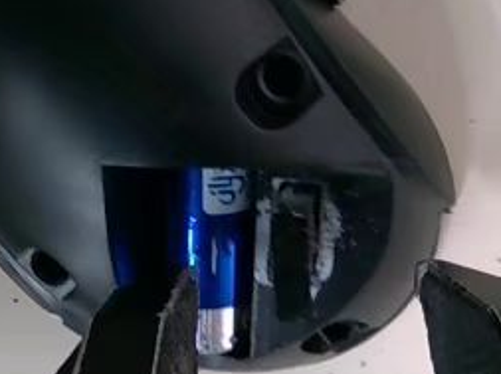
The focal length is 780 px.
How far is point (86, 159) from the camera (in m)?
0.10
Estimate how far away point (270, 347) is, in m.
0.12
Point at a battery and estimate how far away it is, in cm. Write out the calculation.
Position in the image: (216, 230)
Edges: (181, 261), (252, 261)
Size in the image = 252 - 181 = 71 px
True size ≈ 1.1 cm
Depth = focal length * true size / size in the image = 780 * 1.1 / 71 = 12.1 cm
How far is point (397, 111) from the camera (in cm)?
9.9
